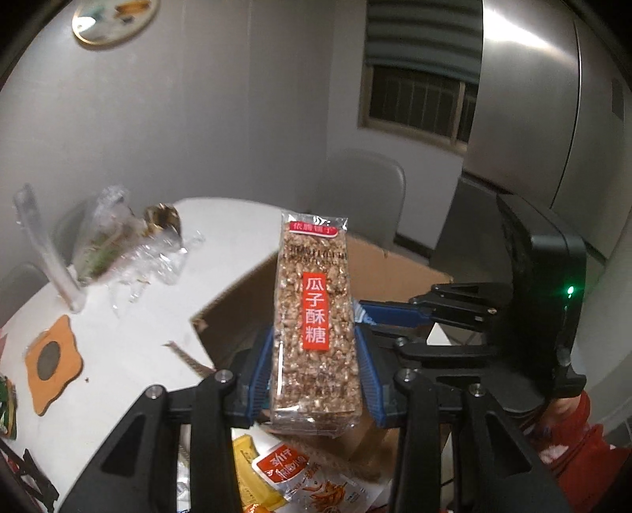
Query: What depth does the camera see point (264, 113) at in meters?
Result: 1.23
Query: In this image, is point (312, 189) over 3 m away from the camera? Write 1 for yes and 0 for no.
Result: 0
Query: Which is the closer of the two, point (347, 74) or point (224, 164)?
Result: point (224, 164)
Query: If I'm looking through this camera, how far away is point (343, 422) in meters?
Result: 0.09
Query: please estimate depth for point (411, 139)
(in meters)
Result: 1.49
